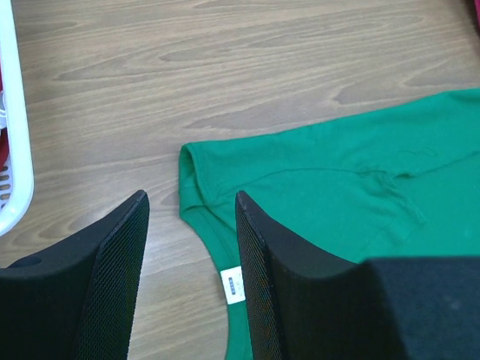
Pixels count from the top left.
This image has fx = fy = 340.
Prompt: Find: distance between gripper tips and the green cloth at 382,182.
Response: 313 millimeters away.

